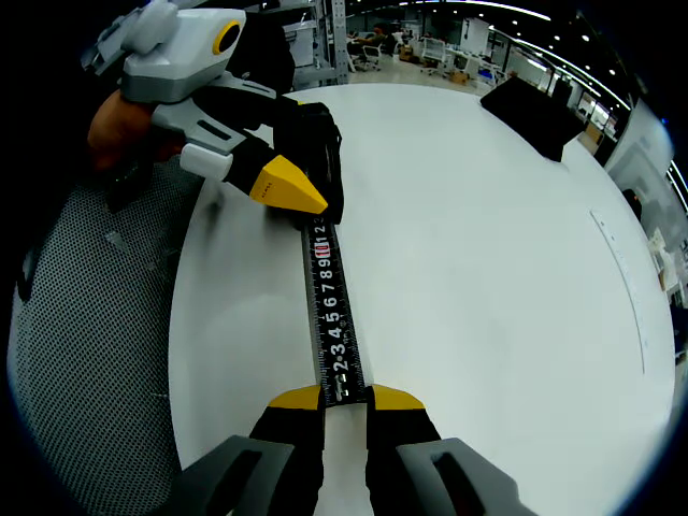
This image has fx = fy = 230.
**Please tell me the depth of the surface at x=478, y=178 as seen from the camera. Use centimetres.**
20.1 cm

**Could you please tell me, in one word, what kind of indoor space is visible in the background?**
Office

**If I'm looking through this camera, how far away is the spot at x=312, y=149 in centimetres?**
15.2 cm

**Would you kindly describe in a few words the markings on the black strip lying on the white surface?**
White numbers and ruler lines

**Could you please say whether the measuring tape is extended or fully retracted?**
The measuring tape is extended.

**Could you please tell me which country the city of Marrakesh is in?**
Marrakesh is in Morocco.

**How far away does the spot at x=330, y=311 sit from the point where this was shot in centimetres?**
13.3 cm

